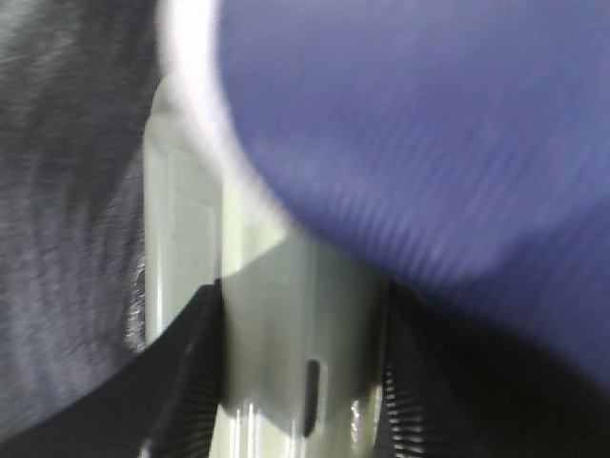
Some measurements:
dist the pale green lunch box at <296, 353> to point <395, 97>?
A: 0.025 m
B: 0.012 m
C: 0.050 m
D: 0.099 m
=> C
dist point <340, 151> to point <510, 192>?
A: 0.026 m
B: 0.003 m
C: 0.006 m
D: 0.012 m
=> A
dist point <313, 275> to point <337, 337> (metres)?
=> 0.014 m.
